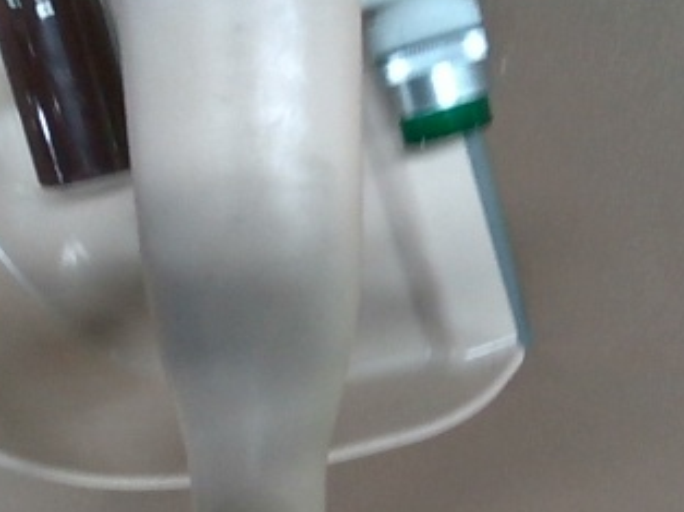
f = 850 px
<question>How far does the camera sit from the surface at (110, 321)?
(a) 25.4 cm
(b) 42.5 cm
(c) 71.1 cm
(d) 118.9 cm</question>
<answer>a</answer>
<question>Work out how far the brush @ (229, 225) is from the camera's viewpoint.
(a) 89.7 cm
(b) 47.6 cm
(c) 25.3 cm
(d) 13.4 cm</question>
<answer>d</answer>
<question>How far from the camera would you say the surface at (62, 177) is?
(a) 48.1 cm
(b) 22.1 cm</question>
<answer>b</answer>
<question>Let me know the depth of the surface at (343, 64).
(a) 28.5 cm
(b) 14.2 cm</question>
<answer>b</answer>
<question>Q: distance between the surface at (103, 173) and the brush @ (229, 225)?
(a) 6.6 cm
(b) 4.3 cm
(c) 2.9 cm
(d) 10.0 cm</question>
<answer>d</answer>
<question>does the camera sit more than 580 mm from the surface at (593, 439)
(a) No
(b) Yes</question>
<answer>a</answer>
